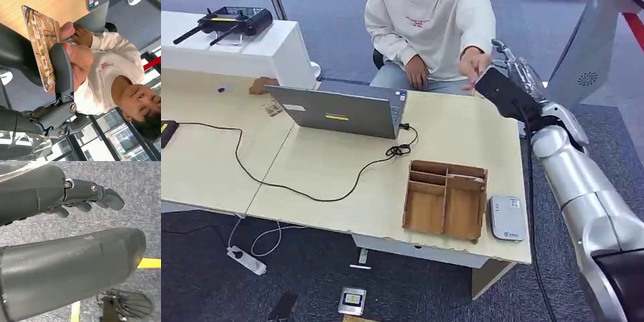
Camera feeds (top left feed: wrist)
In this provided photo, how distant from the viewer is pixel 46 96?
9.323ft

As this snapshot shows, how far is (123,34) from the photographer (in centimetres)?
262.0

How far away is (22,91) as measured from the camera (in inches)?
89.34

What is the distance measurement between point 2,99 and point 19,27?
93.5 centimetres

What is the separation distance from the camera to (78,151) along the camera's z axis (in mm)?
2980

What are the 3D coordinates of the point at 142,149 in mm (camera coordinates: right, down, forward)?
(1193, 1346, 2969)

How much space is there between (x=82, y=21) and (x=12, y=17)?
48.6 centimetres

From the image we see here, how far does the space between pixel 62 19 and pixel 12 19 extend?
20.0cm

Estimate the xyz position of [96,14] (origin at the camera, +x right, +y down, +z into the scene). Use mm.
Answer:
(87, -379, 850)

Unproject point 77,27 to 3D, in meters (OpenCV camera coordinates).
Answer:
(-0.019, -0.309, 0.843)

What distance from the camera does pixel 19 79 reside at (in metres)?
1.98

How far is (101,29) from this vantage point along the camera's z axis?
0.97 m

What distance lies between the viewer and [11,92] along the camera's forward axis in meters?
2.13

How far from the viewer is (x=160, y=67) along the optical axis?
340.5cm

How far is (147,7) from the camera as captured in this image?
7.704 feet
